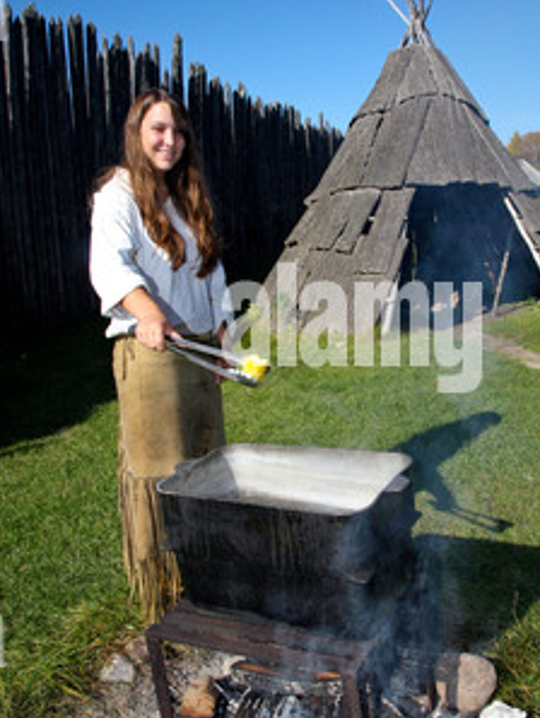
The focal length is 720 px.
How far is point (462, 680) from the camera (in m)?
2.443
